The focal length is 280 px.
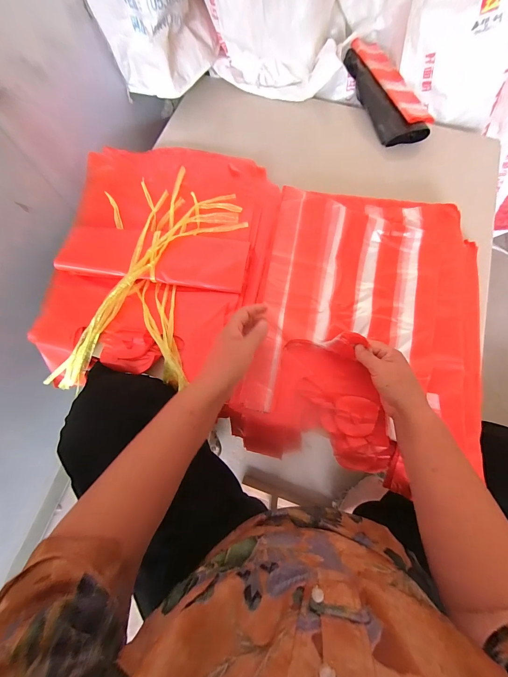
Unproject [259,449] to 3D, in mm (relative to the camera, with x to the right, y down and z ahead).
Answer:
(10, 196, 493)

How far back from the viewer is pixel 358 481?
2.546 feet

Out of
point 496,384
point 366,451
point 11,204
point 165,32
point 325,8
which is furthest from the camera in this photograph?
point 496,384

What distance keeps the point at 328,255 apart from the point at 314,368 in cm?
22.5

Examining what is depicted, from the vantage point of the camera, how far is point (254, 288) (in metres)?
0.55

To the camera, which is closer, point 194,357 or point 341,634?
point 341,634

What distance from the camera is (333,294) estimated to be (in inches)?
20.73

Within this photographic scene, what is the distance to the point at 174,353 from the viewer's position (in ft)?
1.61

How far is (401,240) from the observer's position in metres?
0.54

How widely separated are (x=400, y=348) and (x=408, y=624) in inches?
14.54

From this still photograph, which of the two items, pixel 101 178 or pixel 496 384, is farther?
pixel 496 384

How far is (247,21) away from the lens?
1.931 ft

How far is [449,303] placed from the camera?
1.723 ft

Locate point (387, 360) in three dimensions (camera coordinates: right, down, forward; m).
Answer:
(0.200, 0.032, 0.420)

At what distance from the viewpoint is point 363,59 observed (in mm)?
697

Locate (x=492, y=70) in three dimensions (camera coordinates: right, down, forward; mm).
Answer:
(561, -630, 659)

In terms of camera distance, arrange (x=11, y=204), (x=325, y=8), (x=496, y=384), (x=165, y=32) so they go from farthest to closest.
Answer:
1. (x=496, y=384)
2. (x=325, y=8)
3. (x=165, y=32)
4. (x=11, y=204)

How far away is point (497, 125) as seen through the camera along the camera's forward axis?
0.79 meters

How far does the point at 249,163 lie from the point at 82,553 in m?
0.69

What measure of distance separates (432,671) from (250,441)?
327mm

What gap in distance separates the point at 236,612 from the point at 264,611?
0.084 feet

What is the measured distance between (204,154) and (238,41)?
26.4 centimetres

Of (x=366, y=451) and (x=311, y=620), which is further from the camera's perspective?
(x=366, y=451)
